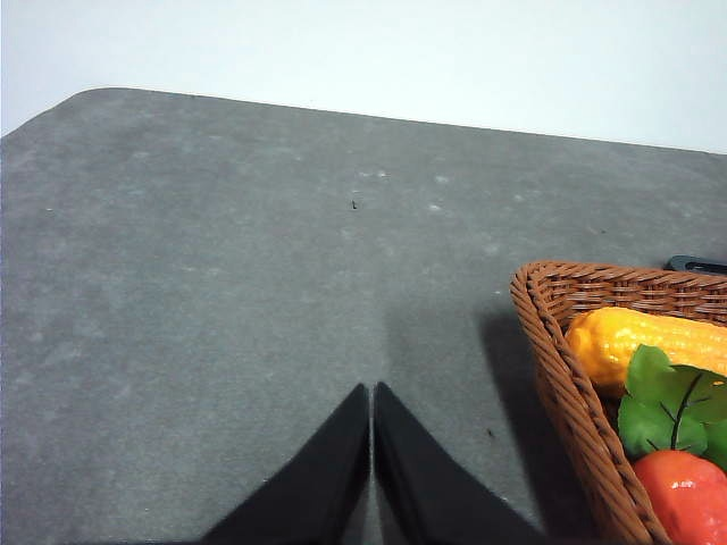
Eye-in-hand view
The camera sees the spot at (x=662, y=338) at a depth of 262 millimeters.
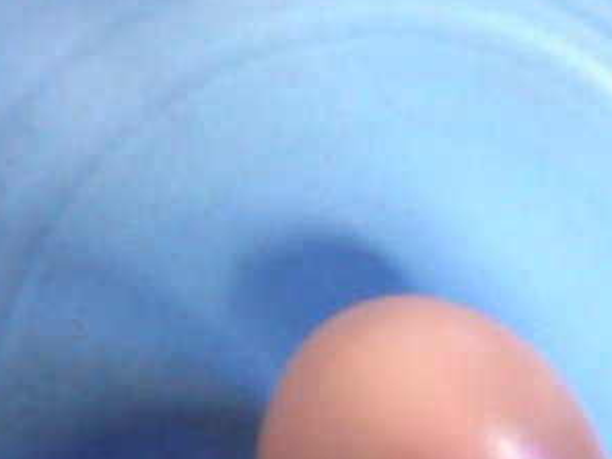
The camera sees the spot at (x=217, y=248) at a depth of 164 millimeters.
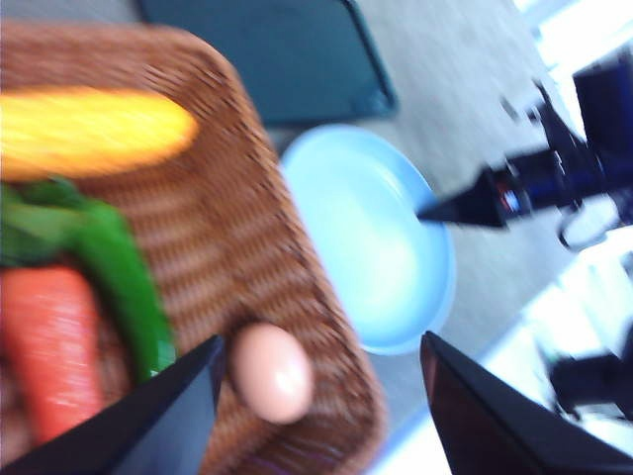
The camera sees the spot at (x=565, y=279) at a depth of 638 millimeters.
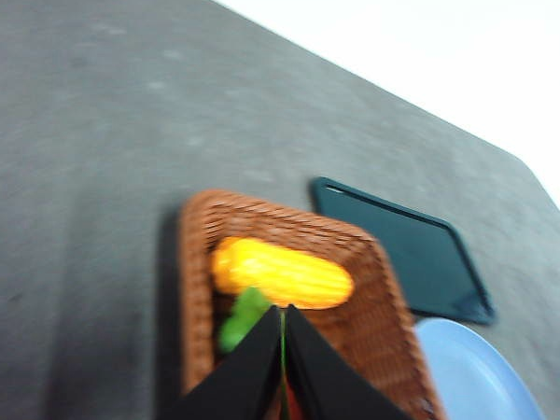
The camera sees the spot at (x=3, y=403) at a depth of 227 millimeters.
